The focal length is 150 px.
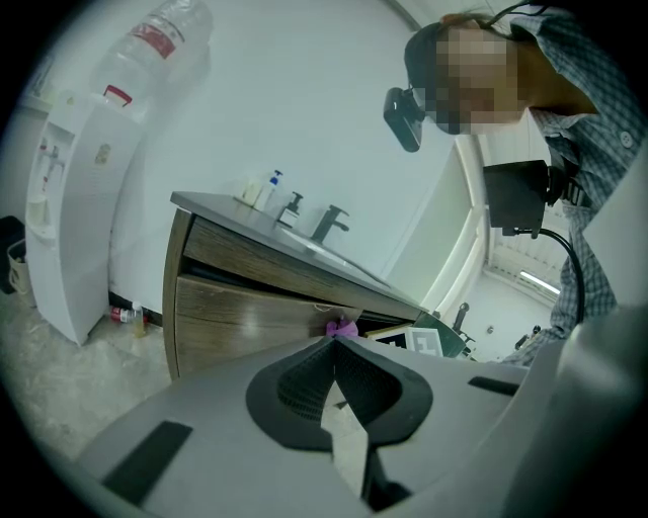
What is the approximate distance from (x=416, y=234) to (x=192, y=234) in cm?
149.0

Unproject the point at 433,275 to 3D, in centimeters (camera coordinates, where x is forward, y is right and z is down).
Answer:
(189.9, 145.3, 22.3)

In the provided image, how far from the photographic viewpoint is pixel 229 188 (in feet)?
1.644

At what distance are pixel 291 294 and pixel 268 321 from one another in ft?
0.195

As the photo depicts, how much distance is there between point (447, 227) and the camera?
1586 millimetres

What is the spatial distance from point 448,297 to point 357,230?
9.764 ft

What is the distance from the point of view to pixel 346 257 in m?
0.884

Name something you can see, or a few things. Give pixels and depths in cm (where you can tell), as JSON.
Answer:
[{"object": "tap", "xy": [329, 218], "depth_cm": 67.6}, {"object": "cloth", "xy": [341, 327], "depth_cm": 32.5}, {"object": "water dispenser", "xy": [76, 193]}, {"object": "cabinet", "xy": [244, 309], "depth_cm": 20.7}]

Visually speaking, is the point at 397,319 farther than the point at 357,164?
No

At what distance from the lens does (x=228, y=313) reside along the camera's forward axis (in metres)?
0.196

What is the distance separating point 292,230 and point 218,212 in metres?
0.470

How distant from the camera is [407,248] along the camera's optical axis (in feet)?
4.130

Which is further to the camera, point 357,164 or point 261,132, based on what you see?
point 357,164

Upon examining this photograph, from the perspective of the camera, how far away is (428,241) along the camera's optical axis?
145.4 centimetres

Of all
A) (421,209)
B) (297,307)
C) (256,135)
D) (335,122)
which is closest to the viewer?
(297,307)

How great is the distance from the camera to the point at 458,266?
2.088 m

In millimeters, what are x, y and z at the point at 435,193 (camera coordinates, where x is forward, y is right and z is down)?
(1247, 1029, -644)

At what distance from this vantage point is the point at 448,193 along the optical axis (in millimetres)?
1371
